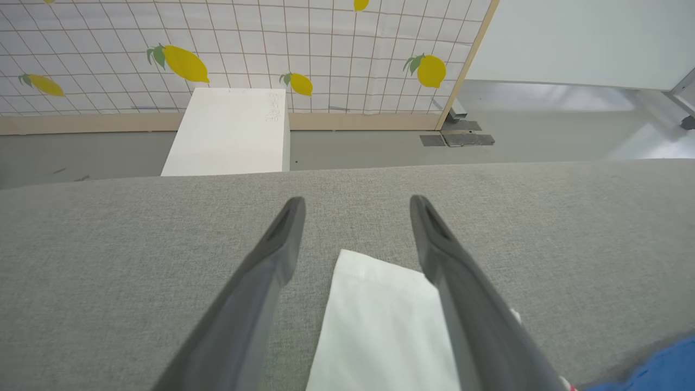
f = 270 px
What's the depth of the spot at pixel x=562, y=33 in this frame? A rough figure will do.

33 inches

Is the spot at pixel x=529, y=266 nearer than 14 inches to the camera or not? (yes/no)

Yes

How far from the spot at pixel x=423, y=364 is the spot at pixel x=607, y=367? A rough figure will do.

5 inches

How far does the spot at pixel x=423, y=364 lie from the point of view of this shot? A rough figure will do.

6 inches

